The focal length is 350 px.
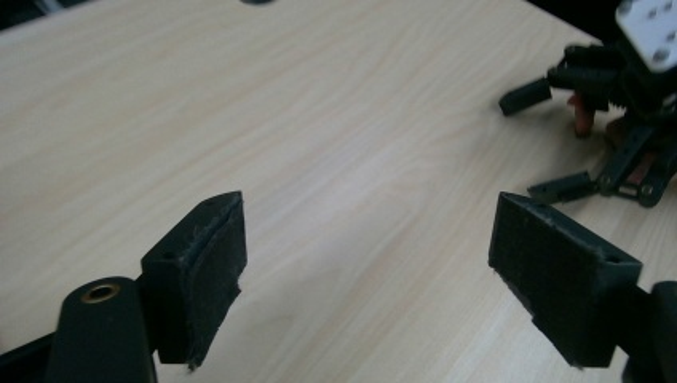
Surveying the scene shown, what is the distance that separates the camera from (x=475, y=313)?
0.741 ft

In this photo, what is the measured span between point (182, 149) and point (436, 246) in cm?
20.5

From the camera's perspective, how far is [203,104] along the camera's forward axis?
11.50 inches

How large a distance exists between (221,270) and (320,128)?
224mm

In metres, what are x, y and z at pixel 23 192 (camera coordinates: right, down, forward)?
(-0.218, 0.000, 0.237)

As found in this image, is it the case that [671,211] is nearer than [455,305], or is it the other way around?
[455,305]

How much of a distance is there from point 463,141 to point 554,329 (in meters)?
0.245

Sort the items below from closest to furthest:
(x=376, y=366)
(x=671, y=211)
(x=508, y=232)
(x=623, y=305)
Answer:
1. (x=623, y=305)
2. (x=508, y=232)
3. (x=376, y=366)
4. (x=671, y=211)

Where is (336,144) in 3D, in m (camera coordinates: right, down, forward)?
(-0.002, -0.039, 0.285)

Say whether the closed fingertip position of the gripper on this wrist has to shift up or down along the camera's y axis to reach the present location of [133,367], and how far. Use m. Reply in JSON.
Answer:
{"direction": "down", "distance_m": 0.017}

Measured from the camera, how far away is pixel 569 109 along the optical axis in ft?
1.102

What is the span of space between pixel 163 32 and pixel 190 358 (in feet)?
1.149

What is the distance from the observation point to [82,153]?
0.256 m

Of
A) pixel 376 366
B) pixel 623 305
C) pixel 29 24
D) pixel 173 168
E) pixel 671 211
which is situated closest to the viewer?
pixel 623 305

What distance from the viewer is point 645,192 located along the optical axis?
0.713 feet

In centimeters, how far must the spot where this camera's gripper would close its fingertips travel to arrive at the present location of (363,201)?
14.6

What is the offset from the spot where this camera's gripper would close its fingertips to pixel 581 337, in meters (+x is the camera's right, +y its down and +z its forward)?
(0.040, 0.022, -0.044)

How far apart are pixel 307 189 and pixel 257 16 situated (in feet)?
0.699

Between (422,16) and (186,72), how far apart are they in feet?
0.852

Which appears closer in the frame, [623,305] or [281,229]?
[623,305]

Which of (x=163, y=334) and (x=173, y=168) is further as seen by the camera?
(x=173, y=168)

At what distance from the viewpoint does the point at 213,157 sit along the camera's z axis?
0.266 m

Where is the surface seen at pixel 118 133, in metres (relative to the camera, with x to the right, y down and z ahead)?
(-0.172, -0.046, 0.269)

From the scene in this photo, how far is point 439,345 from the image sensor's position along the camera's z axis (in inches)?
8.42

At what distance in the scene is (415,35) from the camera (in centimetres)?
37.0

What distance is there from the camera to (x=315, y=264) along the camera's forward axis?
23.1 centimetres

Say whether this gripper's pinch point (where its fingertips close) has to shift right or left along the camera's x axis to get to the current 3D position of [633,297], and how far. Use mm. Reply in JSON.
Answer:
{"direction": "right", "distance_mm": 47}
